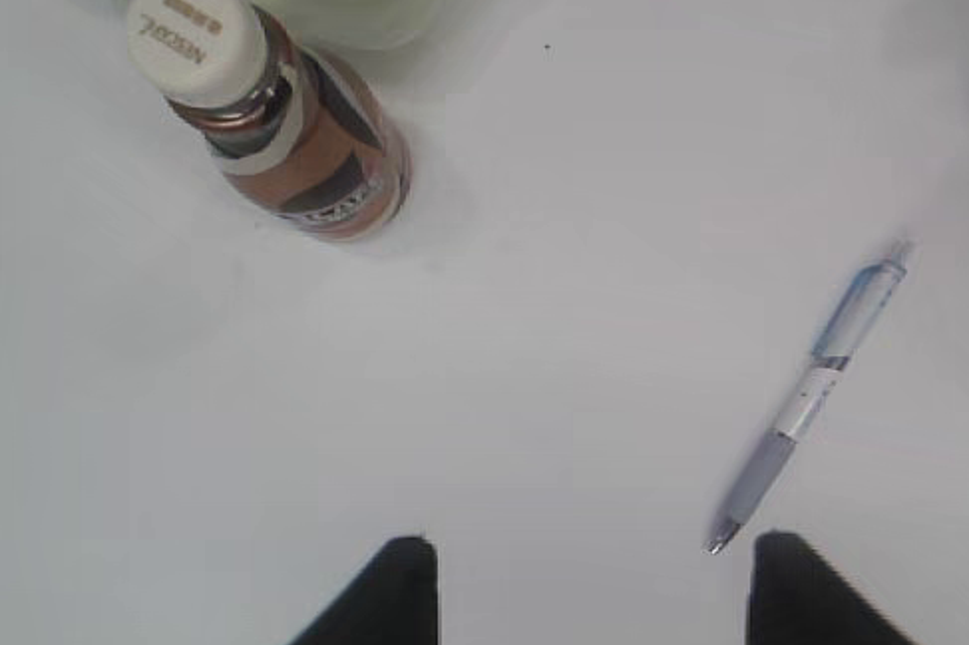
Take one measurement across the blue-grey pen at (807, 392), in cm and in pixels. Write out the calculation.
Actual size ≈ 15.0 cm
Endpoints: (708, 550), (902, 242)
Apparent size = √((902 − 708)² + (550 − 242)²) = 364 px
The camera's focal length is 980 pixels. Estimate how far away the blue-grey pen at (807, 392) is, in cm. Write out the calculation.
Depth = focal length × actual size ÷ apparent size = 980 × 15.0 ÷ 364 = 40.4 cm
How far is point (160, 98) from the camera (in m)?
0.414
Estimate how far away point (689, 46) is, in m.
0.412
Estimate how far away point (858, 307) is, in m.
0.398
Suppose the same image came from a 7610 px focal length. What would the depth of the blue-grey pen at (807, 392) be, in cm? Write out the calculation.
Depth = focal length × actual size ÷ apparent size = 7610 × 15.0 ÷ 364 = 313.6 cm
